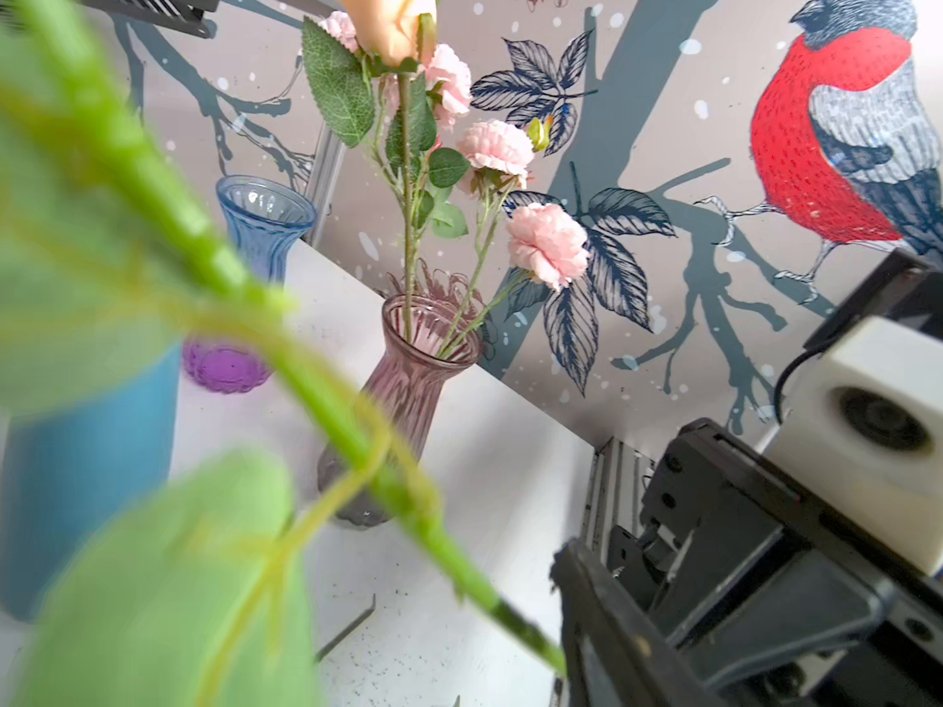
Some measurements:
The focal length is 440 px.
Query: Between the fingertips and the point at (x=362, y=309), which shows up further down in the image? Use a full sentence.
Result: The fingertips are further down in the image.
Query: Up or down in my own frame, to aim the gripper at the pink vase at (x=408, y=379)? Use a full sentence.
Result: To aim directly at the pink vase at (x=408, y=379), the end effector must shift, in its own frame, down.
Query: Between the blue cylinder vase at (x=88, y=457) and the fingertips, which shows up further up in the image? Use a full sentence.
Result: In the image, the blue cylinder vase at (x=88, y=457) appears further up.
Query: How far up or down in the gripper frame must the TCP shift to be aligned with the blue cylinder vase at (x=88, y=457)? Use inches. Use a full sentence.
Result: The gripper's vertical error to the blue cylinder vase at (x=88, y=457), expressed in its own frame, is 3.4 inches down.
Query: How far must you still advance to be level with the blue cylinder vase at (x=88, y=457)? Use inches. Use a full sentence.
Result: Moving straight along its axis, the tool tip reaches the level of the blue cylinder vase at (x=88, y=457) after 4.7 inches.
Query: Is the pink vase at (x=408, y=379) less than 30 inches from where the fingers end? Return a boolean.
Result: True
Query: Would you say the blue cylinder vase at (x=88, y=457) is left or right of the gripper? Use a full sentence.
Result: In this image, the blue cylinder vase at (x=88, y=457) sits on the gripper's left.
